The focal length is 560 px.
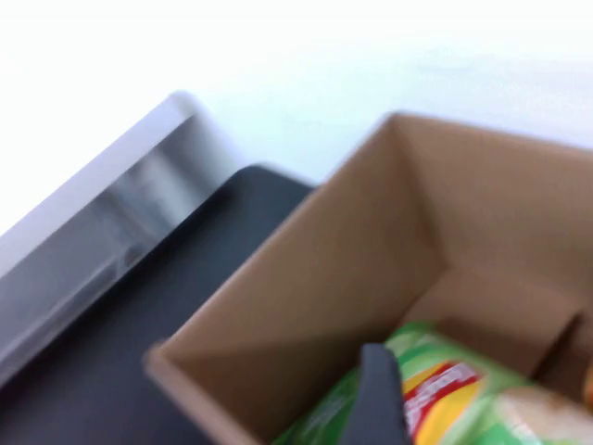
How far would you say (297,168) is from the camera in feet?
1.764

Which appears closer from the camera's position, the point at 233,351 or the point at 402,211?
the point at 233,351

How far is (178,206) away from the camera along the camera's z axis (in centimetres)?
75.1

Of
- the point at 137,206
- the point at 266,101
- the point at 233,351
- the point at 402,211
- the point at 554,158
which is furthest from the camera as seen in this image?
the point at 137,206

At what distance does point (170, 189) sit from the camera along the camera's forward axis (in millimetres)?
735

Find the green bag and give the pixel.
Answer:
[463,400]

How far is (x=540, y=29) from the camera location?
26.3 cm

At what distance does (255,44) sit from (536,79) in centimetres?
21.5

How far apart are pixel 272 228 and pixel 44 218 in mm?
249

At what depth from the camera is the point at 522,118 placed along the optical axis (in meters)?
0.309

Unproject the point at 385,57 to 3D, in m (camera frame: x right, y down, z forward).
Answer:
(0.055, -0.108, 0.344)

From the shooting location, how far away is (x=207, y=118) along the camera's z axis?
586 millimetres

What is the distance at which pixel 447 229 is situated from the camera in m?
0.406

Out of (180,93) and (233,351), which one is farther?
(180,93)

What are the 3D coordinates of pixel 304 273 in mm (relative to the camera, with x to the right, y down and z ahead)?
(6, 24, 348)

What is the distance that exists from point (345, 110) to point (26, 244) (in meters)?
0.368

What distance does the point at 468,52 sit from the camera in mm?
301

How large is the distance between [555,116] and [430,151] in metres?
0.077
